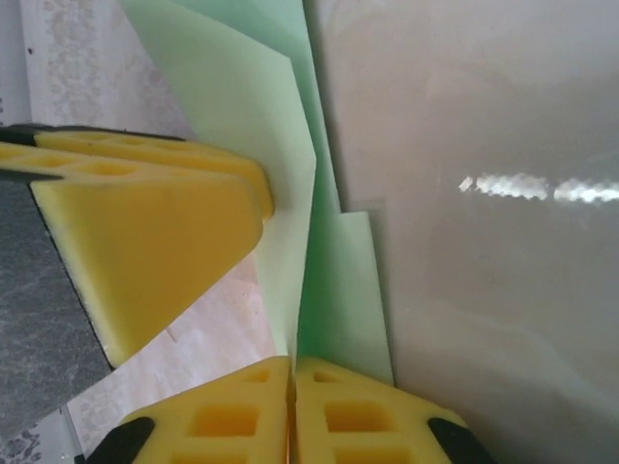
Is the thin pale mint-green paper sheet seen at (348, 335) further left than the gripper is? no
